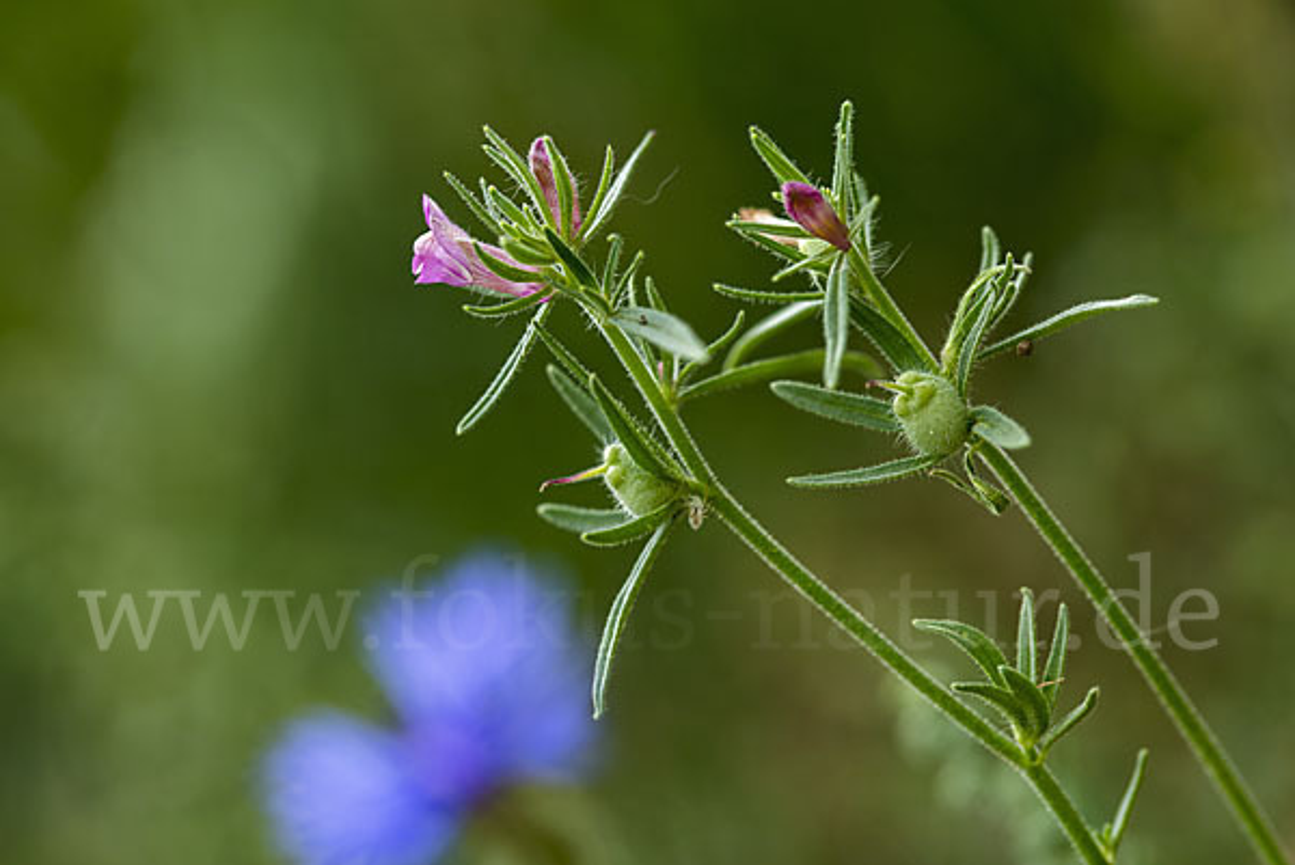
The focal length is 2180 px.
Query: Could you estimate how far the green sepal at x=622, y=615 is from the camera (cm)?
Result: The green sepal at x=622, y=615 sits 19.4 centimeters from the camera.
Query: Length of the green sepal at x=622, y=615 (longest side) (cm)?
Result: The object referred to as the green sepal at x=622, y=615 is roughly 1.9 centimeters long.
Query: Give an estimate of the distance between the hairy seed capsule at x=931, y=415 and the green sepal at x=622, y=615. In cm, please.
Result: A straight line from the hairy seed capsule at x=931, y=415 to the green sepal at x=622, y=615 would be 3.3 centimeters long.
